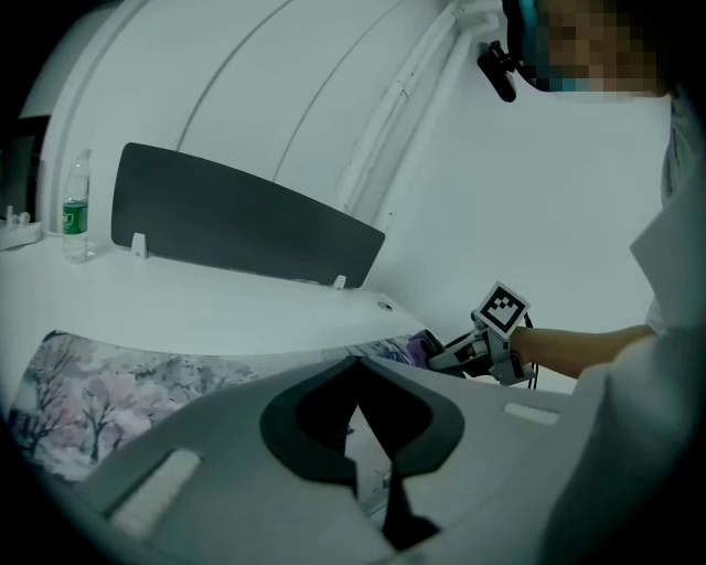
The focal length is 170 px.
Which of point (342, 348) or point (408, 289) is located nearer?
point (342, 348)

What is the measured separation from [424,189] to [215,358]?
0.892 meters

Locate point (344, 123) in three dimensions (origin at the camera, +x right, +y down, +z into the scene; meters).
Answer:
(-0.037, -0.534, 0.453)

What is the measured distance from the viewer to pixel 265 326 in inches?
11.25

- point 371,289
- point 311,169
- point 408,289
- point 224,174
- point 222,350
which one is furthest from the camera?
point 371,289

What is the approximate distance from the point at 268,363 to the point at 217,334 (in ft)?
0.315

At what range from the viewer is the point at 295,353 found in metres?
0.260

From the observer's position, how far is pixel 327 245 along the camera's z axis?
501mm

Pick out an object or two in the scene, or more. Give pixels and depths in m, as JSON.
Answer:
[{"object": "cloth", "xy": [417, 349], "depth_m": 0.283}]

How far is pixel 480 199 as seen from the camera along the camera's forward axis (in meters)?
0.521

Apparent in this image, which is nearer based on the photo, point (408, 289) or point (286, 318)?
point (286, 318)

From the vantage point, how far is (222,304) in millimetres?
276

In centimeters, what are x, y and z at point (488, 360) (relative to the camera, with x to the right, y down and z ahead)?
(21.9, 13.8, 21.5)

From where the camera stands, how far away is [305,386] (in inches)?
2.56

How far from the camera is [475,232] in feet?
1.756

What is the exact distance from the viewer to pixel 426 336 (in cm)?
28.3

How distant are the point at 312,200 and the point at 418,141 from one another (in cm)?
55.7

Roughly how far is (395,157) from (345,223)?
41.7cm
